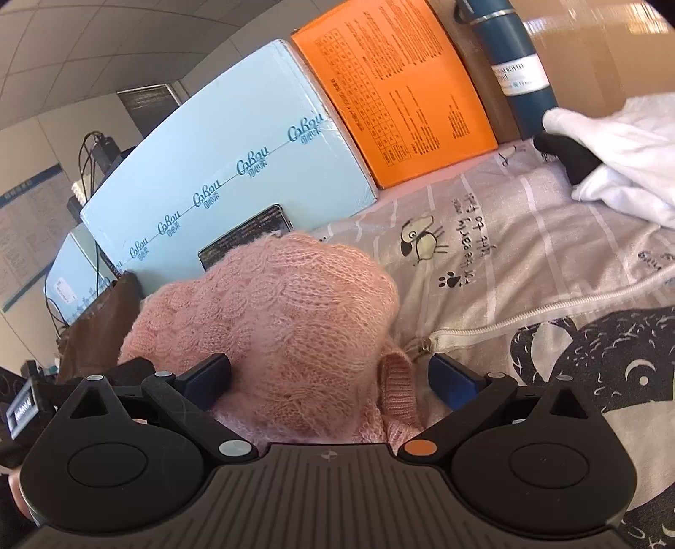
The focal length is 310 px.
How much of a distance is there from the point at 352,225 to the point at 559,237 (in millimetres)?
255

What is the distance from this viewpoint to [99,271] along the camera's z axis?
54.3cm

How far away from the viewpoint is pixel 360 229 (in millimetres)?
369

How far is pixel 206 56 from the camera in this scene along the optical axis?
10.900ft

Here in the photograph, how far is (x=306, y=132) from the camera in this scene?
0.393 metres

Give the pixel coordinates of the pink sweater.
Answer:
(279, 313)

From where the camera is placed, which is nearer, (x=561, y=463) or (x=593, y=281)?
(x=561, y=463)

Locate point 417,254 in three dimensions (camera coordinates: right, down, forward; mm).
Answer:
(72, -21, 241)

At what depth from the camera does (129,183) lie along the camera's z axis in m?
0.429

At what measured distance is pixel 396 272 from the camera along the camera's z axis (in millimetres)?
242

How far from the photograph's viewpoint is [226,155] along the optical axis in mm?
409

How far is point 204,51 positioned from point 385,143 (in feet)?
14.125

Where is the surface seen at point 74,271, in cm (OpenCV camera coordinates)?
(-60.2, -2.2, 57.3)

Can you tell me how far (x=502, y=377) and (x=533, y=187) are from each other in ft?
0.635

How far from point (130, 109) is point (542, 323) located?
13.442ft

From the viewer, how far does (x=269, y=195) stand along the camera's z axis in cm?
43.6

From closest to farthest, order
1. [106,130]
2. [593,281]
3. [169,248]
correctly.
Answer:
[593,281] → [169,248] → [106,130]

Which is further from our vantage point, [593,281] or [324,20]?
[324,20]
